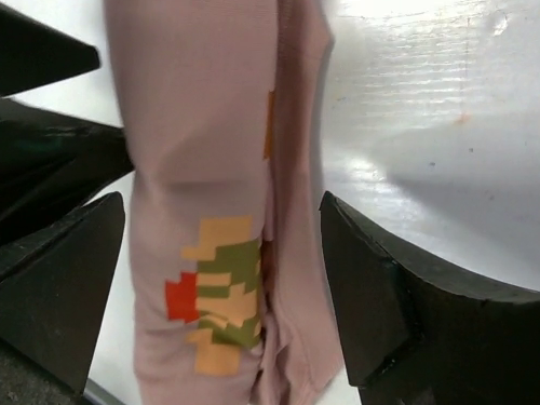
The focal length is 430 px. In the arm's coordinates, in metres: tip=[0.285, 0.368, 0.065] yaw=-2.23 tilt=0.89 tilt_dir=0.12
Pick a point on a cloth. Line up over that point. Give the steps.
Cloth: pixel (220, 38)
Going straight down, the gripper lands at: (262, 186)
Error right in the picture ≈ -0.007 m
Error up in the picture ≈ 0.056 m
Picture right, in the arm's axes = (cos(yaw), sin(yaw)) = (cos(-2.23), sin(-2.23)) = (-0.612, -0.790)
Picture up, in the arm's axes = (-sin(yaw), cos(yaw)) = (0.790, -0.612)
Move = error right · picture right + error up · picture up = -0.007 · (-0.612, -0.790) + 0.056 · (0.790, -0.612) = (0.049, -0.029) m
New position = tip + move = (0.285, 0.368) + (0.049, -0.029) = (0.334, 0.339) m
Length of the move = √(0.049² + (-0.029)²) = 0.057 m
Lined up before the move (within 0.02 m)? 0.057 ≥ 0.02, so no
